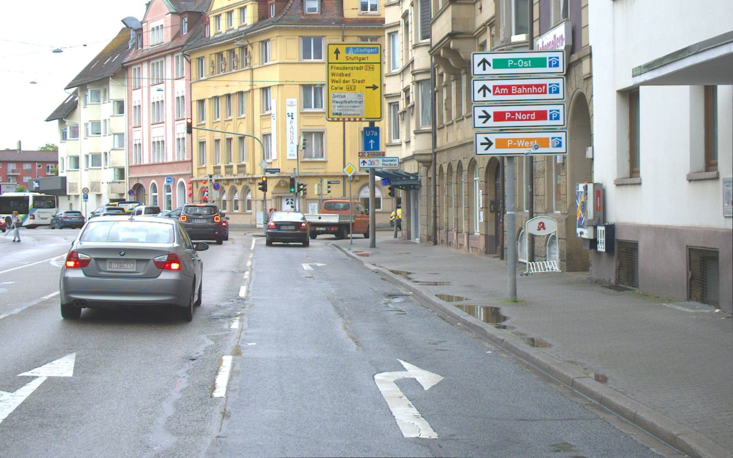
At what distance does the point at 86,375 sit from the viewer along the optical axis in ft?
38.7

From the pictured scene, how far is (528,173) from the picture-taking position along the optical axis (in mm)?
32778

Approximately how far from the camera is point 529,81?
2098cm

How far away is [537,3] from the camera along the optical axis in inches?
1306

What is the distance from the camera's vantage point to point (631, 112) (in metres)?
23.3

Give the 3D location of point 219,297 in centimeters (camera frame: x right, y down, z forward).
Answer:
(-238, 120, 2152)

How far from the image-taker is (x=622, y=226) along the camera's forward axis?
76.5ft

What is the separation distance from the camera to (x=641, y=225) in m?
22.3

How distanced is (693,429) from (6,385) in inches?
222

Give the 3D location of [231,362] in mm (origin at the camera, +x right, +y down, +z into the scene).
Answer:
(-1313, 1358, 12953)

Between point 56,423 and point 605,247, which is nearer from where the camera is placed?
point 56,423

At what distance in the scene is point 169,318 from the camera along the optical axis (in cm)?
1738

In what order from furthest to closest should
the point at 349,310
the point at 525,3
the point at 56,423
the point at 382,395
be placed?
the point at 525,3 → the point at 349,310 → the point at 382,395 → the point at 56,423

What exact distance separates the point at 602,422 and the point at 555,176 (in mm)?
19574

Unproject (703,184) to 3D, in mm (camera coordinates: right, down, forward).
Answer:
(4959, -573, 19125)

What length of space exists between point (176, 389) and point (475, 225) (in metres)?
32.4

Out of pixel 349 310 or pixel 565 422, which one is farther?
pixel 349 310

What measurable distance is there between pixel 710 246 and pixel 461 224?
26.7 meters

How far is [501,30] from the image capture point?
36.4 m

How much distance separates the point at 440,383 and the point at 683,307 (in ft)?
24.7

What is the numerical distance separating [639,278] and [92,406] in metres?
14.8

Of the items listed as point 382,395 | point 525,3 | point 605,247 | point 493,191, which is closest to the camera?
point 382,395
